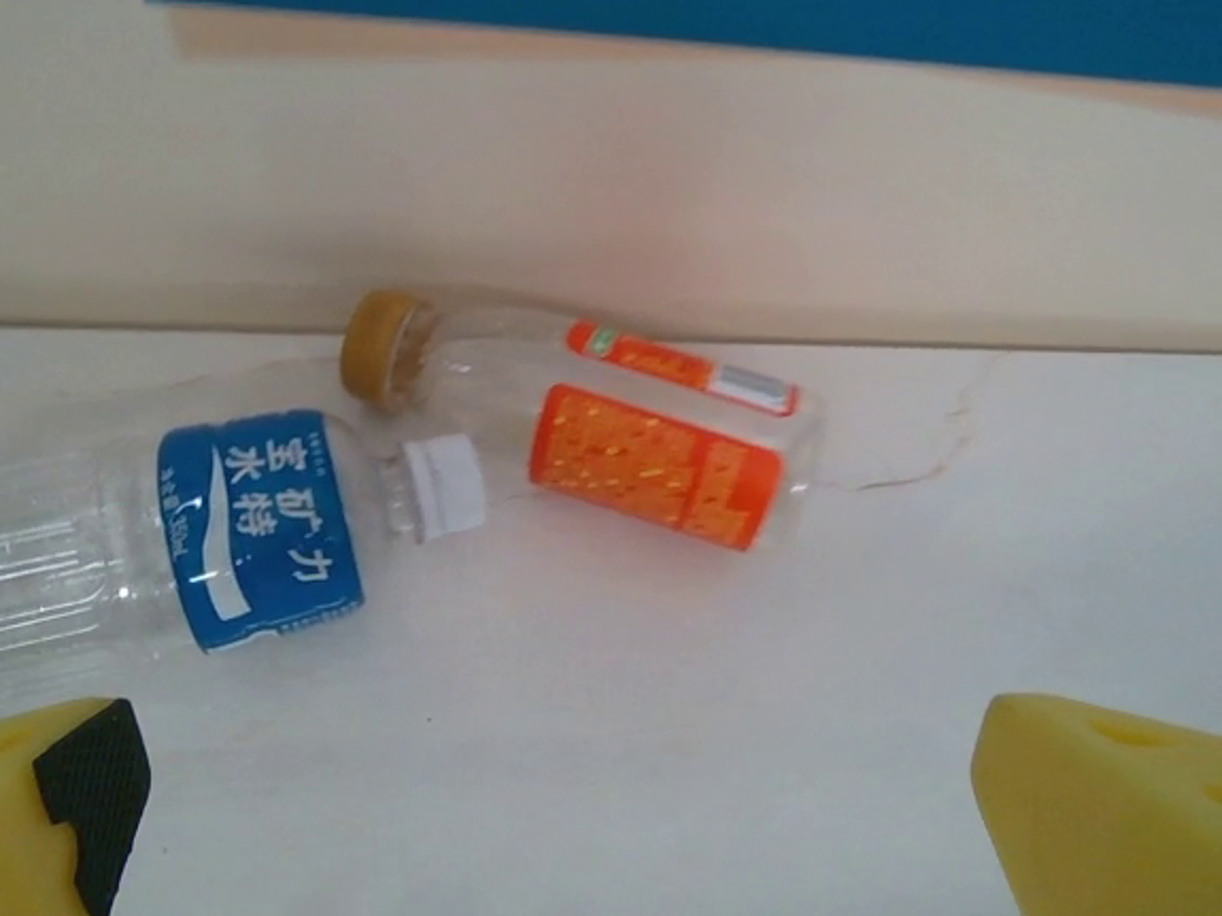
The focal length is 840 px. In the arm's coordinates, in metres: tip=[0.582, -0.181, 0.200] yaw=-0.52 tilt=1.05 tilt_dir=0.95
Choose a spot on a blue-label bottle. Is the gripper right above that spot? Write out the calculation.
Blue-label bottle: pixel (120, 560)
Going straight down, the gripper lands at: (465, 888)
Gap right in the image ≈ -0.096 m
Gap up in the image ≈ 0.072 m
Image right, in the arm's axes = (cos(yaw), sin(yaw)) = (cos(-0.52), sin(-0.52)) = (0.868, -0.497)
Image up, in the arm's axes = (-sin(yaw), cos(yaw)) = (0.497, 0.868)
Move = gap right * image right + gap up * image up = -0.096 * (0.868, -0.497) + 0.072 * (0.497, 0.868) = (-0.048, 0.110) m
Target = tip + move = (0.582, -0.181) + (-0.048, 0.110) = (0.534, -0.071) m
Length of the move = sqrt((-0.048)^2 + 0.110^2) = 0.120 m
Lined up (within 0.02 m)? 0.120 >= 0.02, so no
